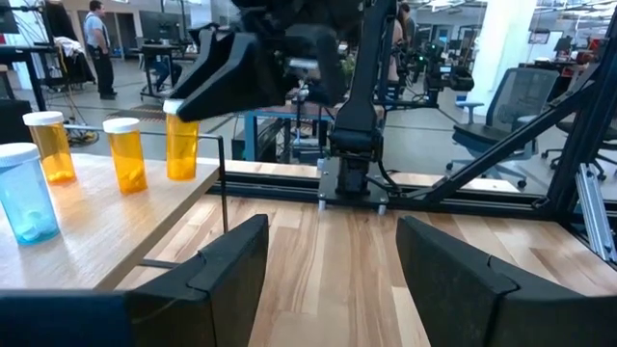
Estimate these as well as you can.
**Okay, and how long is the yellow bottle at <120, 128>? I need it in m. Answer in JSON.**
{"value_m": 0.065}

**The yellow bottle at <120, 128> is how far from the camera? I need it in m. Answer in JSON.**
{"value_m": 0.257}

